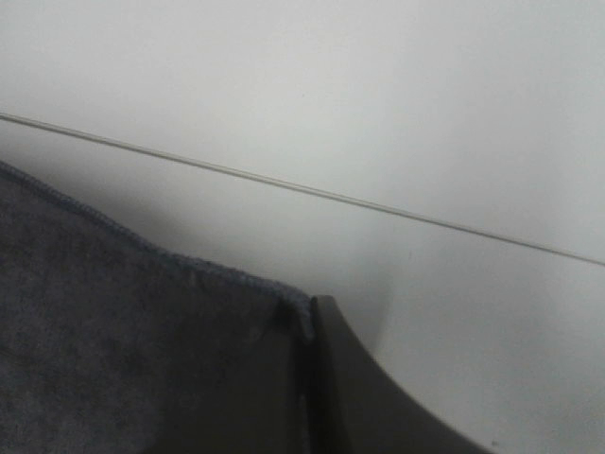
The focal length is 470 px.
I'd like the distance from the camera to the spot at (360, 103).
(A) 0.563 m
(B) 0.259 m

(B)

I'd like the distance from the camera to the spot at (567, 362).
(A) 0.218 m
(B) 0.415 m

(A)

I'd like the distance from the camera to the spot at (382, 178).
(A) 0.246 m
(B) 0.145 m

(A)

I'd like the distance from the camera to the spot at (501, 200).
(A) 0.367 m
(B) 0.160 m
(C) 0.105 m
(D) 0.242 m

(D)

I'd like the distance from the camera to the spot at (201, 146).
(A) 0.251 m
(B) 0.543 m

(A)

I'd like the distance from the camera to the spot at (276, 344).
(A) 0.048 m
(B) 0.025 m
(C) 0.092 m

(C)

